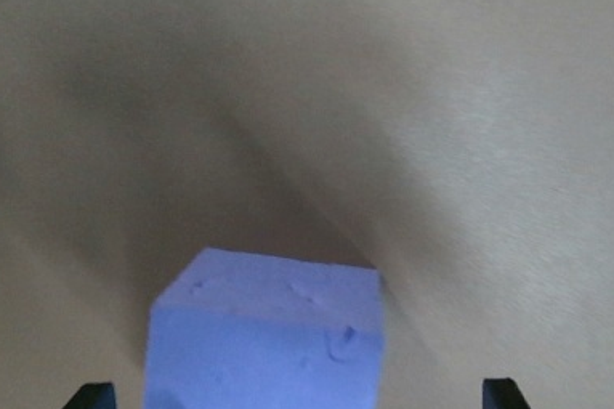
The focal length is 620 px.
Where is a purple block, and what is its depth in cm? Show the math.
Location: (265, 344)
Edges: (146, 379), (372, 408)
Apparent size = √((372 - 146)² + (408 - 379)²) = 228 px
Actual size ≈ 5.9 cm
Depth = focal length × actual size / apparent size = 620 × 5.9 / 228 = 16.0 cm
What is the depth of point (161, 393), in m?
0.16
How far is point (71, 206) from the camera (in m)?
0.22
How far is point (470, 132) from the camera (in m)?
0.21
